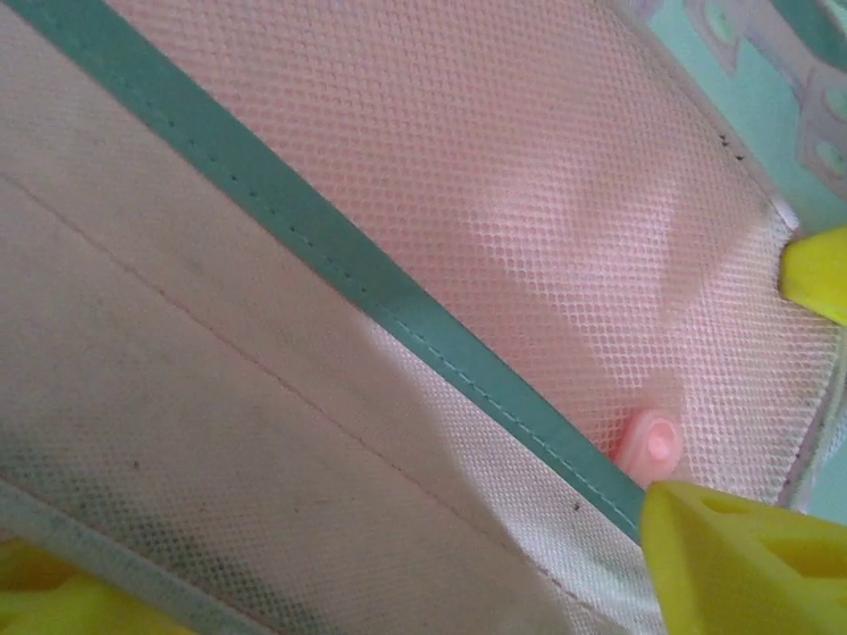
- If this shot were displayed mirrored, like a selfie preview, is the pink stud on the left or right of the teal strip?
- Left
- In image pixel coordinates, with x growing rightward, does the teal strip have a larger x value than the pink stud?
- No
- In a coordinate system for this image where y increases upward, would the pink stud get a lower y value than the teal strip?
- Yes
